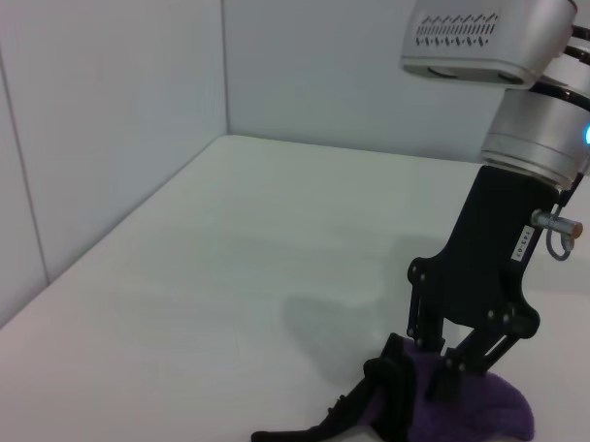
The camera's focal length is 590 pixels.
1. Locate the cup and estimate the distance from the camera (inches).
no cup in this image
2. Give the depth of the spot at column 17, row 216 relative to the camera. Measure in inches.
18.2
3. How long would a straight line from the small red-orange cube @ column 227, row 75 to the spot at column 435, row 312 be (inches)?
not in the image
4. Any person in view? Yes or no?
no
5. Give a pixel on the cloth, and its distance along the optical axis in inches.
column 479, row 418, 14.7 inches
